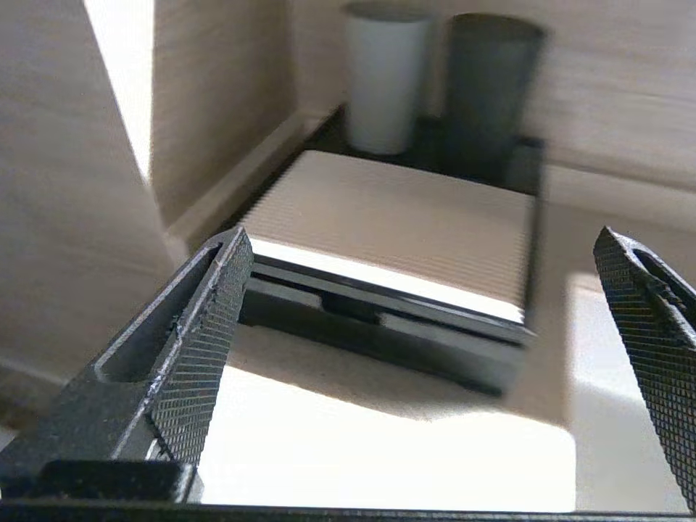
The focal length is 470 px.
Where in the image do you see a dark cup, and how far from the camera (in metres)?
[486, 95], 0.368 metres

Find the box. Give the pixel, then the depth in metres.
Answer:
(399, 217), 0.349 metres

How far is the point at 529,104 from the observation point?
0.460 metres

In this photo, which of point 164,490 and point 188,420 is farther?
point 188,420

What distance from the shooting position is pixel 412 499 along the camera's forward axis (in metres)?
0.261

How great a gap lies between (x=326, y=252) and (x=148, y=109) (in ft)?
0.494

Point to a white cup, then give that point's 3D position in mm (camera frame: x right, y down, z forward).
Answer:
(386,80), at (31, -142, 372)

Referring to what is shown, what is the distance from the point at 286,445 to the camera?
0.287 m

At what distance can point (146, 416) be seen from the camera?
74 millimetres

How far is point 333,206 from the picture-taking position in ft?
1.177

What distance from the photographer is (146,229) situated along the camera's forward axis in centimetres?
37.4

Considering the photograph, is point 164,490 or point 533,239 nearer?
point 164,490

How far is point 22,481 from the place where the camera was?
0.213 ft

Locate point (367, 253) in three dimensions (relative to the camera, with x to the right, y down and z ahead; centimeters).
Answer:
(1.4, -0.5, 31.6)

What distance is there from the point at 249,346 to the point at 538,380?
0.677ft

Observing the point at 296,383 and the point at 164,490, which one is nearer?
the point at 164,490

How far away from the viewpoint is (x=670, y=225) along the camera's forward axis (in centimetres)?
45.6

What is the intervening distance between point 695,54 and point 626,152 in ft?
0.330

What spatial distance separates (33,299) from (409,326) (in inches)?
16.81

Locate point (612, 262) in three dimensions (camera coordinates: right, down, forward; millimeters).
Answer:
(65, 0, 111)
